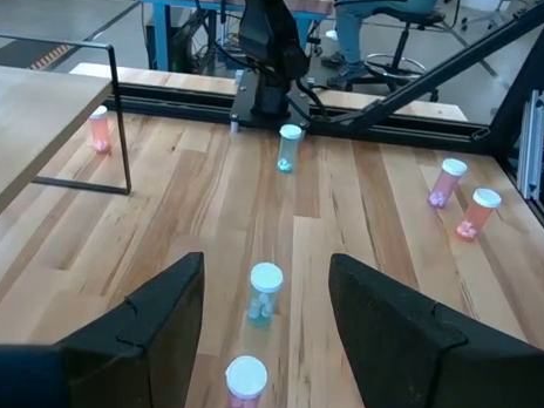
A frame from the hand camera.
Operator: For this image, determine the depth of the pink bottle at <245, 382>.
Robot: 0.242 metres
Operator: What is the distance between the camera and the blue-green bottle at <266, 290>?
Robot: 0.306 metres
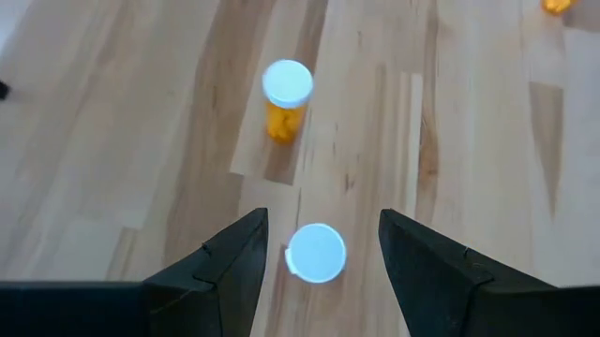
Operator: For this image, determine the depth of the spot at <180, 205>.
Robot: 0.198 metres
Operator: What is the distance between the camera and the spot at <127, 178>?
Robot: 0.199 metres
